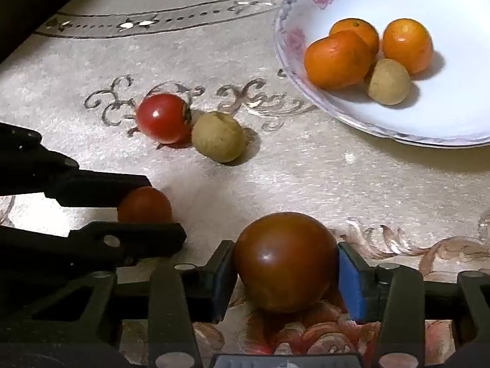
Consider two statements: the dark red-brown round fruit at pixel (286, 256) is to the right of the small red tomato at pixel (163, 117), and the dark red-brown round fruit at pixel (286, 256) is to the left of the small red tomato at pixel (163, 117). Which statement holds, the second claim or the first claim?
the first claim
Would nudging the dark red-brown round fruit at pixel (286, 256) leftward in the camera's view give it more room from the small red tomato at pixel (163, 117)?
no
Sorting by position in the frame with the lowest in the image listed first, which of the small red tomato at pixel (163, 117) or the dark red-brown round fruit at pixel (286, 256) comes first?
the dark red-brown round fruit
